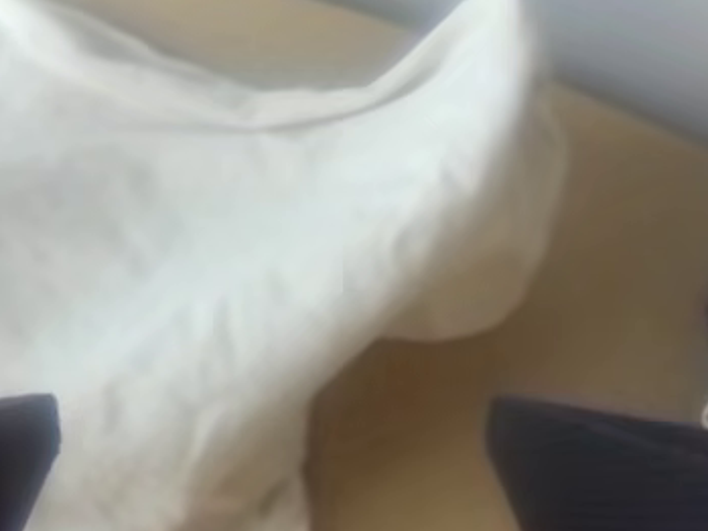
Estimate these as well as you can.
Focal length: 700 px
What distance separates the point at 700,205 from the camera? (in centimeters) 41.8 centimeters
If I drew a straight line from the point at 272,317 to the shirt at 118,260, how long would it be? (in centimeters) 12.9 centimeters
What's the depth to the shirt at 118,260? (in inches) 13.5 inches
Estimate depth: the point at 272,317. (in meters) 0.252 meters
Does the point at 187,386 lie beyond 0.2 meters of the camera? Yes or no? yes
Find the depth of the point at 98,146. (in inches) 14.8 inches
